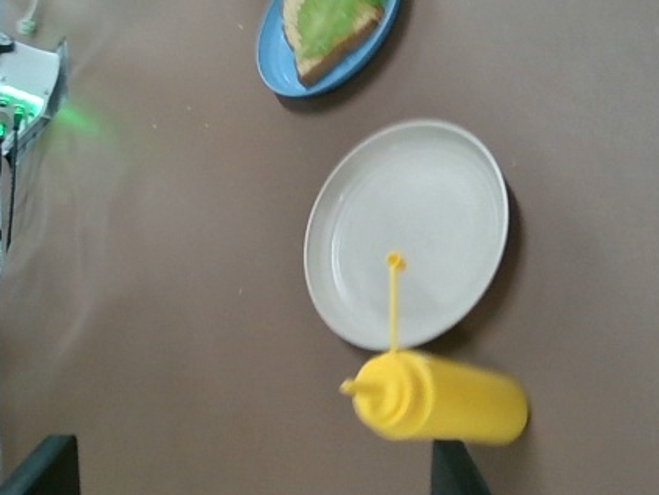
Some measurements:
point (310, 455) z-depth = 522 mm
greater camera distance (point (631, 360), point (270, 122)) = Point (270, 122)
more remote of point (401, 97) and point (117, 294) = Point (117, 294)
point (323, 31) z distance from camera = 626 mm
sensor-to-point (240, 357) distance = 610 mm
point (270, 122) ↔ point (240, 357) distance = 268 mm
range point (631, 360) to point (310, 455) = 268 mm
